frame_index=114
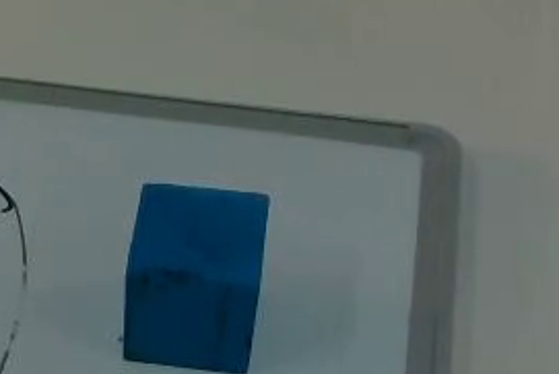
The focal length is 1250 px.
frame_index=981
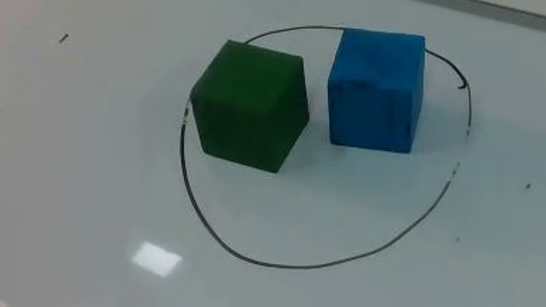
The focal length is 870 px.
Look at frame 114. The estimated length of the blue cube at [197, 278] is 68 mm.
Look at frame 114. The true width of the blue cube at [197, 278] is 48 mm.
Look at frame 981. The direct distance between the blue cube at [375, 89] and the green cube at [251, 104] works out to 68 mm.
